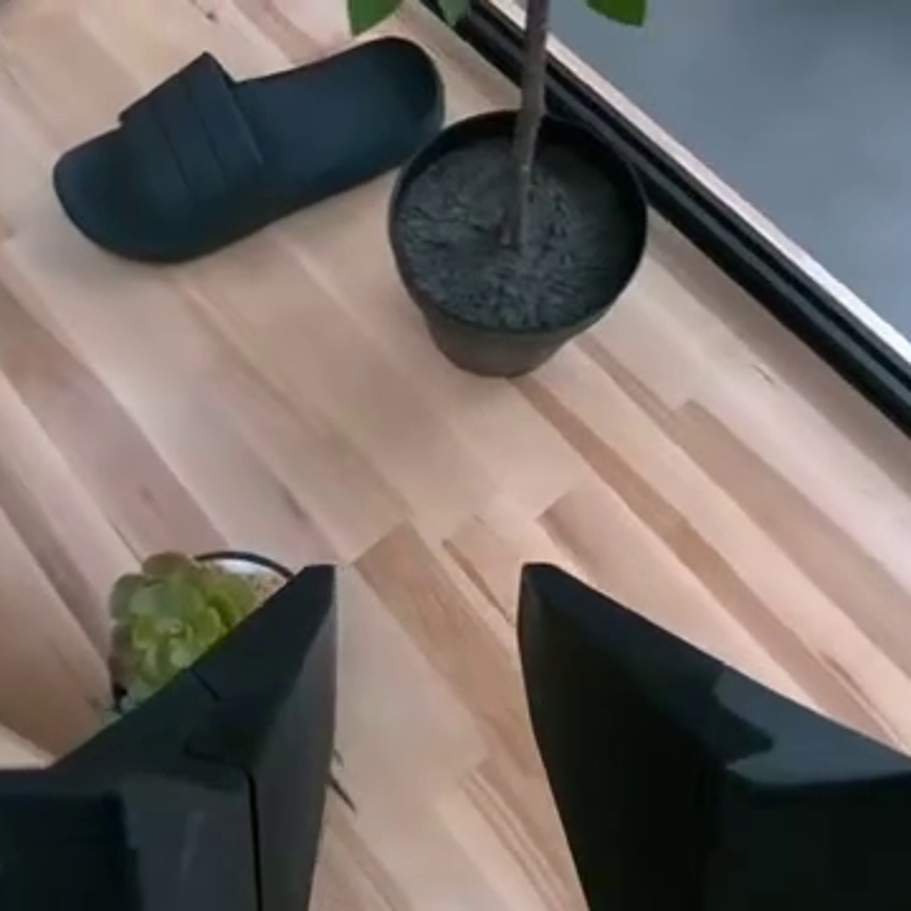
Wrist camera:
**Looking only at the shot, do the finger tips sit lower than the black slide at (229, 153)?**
yes

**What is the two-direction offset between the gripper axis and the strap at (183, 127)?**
0.114 metres left, 0.068 metres up

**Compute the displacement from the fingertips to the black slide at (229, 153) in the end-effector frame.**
0.088 metres left, 0.054 metres up, 0.419 metres forward

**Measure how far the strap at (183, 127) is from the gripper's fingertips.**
~0.442 metres

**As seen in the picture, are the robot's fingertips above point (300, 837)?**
yes

